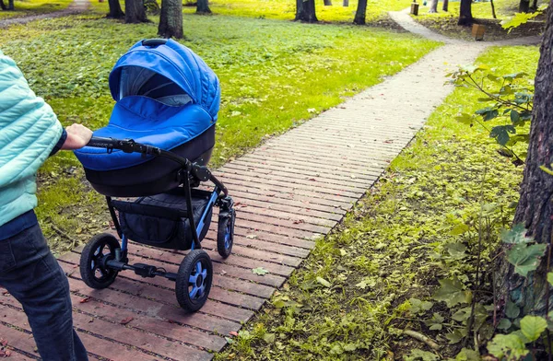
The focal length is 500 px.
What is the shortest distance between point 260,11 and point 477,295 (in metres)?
32.6

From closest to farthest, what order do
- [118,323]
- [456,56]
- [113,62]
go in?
1. [118,323]
2. [113,62]
3. [456,56]

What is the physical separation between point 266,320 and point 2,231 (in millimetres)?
1879

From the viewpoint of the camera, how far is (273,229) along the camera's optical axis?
4.84 m

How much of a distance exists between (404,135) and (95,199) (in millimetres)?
4740

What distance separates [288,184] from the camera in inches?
235

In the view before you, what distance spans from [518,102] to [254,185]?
11.0ft

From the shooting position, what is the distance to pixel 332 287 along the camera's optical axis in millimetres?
3914

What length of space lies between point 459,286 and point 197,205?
204 cm

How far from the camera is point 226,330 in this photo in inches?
134

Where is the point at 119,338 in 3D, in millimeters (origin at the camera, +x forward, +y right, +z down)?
(3316, -1052, 1059)

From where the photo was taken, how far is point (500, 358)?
212 cm

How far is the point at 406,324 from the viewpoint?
10.9 feet

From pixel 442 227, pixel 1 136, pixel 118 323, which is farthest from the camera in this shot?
pixel 442 227

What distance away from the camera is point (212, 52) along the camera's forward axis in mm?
14562

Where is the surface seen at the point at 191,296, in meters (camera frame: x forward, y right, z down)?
(3.51, -0.60, 0.83)

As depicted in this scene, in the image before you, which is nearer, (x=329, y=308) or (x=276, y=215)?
(x=329, y=308)

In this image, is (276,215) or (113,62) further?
(113,62)

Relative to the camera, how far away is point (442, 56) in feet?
54.8

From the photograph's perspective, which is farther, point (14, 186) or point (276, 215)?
point (276, 215)

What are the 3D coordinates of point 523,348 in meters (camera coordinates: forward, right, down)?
(2.07, 1.03, 0.70)

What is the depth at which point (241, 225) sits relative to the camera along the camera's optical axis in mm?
4938

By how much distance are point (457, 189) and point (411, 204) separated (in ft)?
2.42
